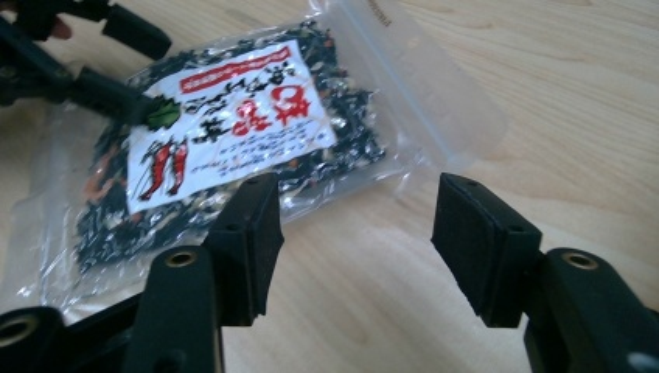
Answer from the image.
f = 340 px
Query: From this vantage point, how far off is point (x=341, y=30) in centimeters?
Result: 26.1
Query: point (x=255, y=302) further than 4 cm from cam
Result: yes
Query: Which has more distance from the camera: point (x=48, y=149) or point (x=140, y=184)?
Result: point (x=48, y=149)
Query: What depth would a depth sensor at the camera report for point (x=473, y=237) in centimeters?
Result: 8.4
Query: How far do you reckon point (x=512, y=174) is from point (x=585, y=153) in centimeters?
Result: 4.5
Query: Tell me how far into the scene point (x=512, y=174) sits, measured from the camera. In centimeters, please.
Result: 18.7
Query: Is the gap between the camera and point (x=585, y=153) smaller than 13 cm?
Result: no
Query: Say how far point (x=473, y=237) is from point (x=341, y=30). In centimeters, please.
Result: 22.3
